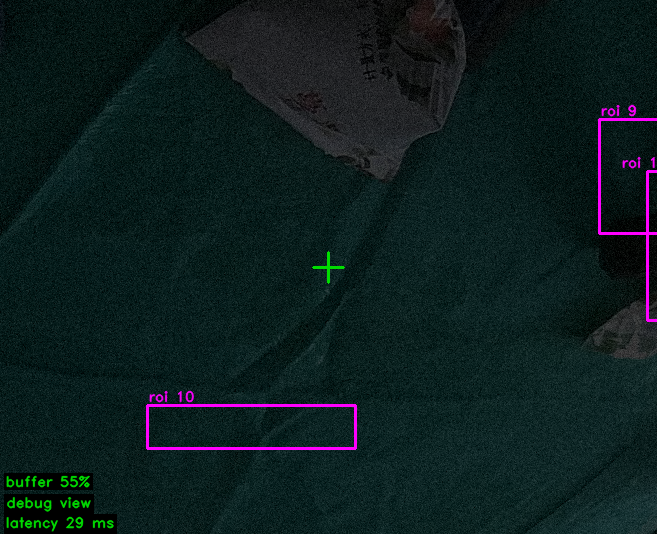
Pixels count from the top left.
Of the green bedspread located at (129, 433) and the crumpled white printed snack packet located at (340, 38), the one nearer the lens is the crumpled white printed snack packet.
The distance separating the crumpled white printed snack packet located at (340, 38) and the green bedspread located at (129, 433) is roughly 0.177 m.
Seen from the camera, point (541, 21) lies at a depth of 0.123 m.
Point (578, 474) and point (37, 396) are 0.313 m apart.
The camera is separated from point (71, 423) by 0.201 m.
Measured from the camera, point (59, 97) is 0.116 m away.
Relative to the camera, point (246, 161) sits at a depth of 0.137 m.
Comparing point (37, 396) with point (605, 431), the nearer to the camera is point (37, 396).
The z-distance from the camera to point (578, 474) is 0.314 m.
